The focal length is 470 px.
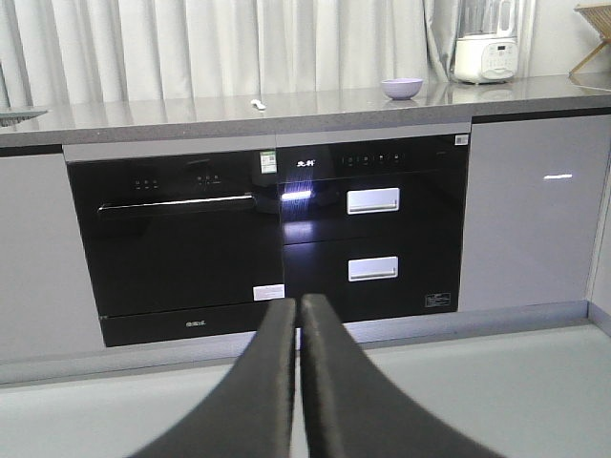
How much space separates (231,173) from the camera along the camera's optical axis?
1347mm

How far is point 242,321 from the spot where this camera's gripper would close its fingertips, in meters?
1.46

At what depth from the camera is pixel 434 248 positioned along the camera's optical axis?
1.51 meters

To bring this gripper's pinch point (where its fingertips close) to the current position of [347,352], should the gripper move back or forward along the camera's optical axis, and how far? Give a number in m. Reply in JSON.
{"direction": "back", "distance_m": 0.056}

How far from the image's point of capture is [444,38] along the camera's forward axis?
1.88m

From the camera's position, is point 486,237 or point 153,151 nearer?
point 153,151

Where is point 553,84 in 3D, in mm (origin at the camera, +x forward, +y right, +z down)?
(1701, 917, -445)

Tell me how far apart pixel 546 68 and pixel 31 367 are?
2207 millimetres

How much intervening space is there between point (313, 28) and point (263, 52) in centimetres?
21.3

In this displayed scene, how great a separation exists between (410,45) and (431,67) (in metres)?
0.14

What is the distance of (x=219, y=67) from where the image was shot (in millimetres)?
1855

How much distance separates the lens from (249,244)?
143.9cm

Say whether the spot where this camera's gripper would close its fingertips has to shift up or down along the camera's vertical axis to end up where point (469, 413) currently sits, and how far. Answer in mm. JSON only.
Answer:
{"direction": "down", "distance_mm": 527}

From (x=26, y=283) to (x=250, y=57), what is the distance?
1110 millimetres

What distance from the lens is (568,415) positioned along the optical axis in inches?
50.76

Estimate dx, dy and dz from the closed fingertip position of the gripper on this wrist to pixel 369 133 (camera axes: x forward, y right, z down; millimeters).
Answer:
(1225, 214, -247)

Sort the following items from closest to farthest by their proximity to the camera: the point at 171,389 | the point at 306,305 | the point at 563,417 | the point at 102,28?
the point at 306,305
the point at 563,417
the point at 171,389
the point at 102,28

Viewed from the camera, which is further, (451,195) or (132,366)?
(132,366)

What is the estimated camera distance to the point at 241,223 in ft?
4.62

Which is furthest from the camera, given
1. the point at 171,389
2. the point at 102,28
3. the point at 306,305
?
the point at 102,28

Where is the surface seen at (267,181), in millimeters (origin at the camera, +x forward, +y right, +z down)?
(1369, -76, -80)

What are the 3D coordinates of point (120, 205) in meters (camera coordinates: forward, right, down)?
(1.347, -0.488, -0.011)

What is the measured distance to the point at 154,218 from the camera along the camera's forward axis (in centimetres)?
136.7

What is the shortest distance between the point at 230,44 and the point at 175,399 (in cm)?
126.7

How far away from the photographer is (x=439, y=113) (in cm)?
135.9

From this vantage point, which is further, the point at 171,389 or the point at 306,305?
the point at 171,389

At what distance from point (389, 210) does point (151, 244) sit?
71.4 cm
